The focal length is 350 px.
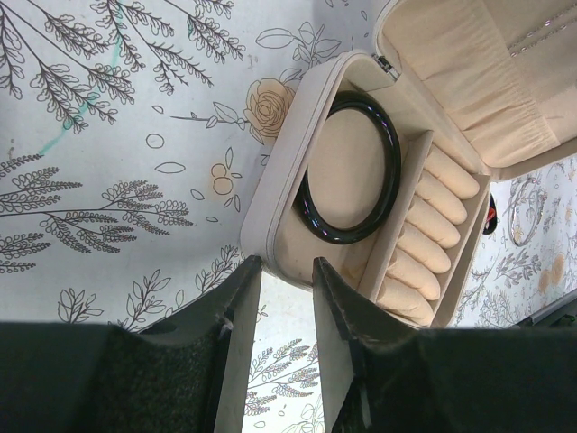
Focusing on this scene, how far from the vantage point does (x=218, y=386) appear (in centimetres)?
6.6

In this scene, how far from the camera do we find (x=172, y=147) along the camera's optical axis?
0.134 metres

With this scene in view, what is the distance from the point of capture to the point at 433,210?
0.651ft

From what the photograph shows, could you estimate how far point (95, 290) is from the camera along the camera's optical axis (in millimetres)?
124

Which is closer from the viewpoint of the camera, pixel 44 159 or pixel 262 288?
pixel 44 159

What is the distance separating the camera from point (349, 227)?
0.607ft

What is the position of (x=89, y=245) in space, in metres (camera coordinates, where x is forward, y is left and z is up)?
(0.121, 0.070, -0.009)

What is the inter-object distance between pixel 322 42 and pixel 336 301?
0.132m

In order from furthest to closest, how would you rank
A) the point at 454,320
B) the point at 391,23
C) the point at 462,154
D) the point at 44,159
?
1. the point at 454,320
2. the point at 462,154
3. the point at 391,23
4. the point at 44,159

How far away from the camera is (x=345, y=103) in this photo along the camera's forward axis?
0.555ft

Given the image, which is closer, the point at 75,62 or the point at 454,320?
the point at 75,62

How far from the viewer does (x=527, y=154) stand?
22.3 centimetres

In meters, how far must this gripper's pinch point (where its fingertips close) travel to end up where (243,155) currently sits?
0.050

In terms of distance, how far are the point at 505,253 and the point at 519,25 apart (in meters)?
0.225

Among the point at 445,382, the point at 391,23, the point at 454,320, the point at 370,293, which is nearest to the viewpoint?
the point at 445,382

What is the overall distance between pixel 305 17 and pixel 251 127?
6.0 cm

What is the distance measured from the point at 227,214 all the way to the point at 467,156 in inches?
5.99

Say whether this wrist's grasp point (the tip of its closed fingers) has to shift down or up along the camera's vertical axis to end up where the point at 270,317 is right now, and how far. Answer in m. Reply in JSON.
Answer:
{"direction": "down", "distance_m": 0.029}

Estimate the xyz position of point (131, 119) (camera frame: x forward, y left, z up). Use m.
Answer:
(0.124, 0.057, 0.036)

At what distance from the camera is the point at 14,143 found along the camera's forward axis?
0.106m

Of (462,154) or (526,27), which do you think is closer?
(526,27)

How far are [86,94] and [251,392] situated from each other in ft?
0.480

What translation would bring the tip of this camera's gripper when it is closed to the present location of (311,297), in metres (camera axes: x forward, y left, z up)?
(0.035, -0.015, -0.021)

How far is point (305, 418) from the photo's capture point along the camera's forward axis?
0.637 ft

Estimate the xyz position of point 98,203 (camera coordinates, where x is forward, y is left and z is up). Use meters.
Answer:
(0.121, 0.067, 0.006)

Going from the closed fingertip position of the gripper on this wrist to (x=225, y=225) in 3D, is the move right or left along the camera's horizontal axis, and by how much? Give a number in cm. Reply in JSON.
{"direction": "left", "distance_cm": 2.4}

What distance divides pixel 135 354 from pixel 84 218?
9.8 centimetres
